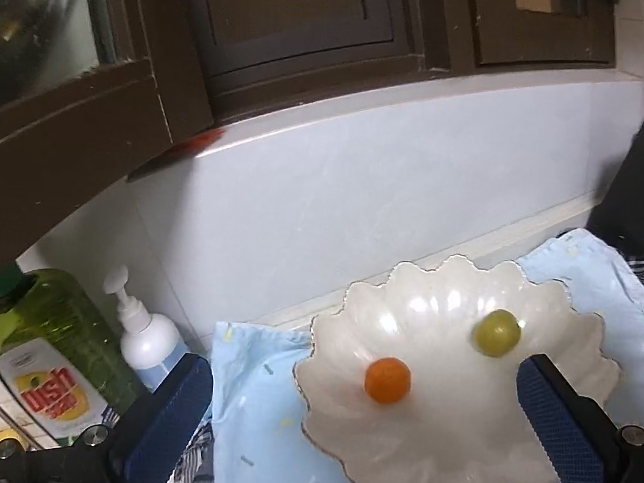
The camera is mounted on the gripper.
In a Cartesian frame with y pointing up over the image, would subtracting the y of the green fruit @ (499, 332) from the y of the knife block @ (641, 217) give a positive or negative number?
Positive
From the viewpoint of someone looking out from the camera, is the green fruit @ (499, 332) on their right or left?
Right
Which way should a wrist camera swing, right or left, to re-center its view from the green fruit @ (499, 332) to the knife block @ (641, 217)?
Right
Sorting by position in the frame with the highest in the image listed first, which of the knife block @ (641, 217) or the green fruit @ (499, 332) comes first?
The knife block
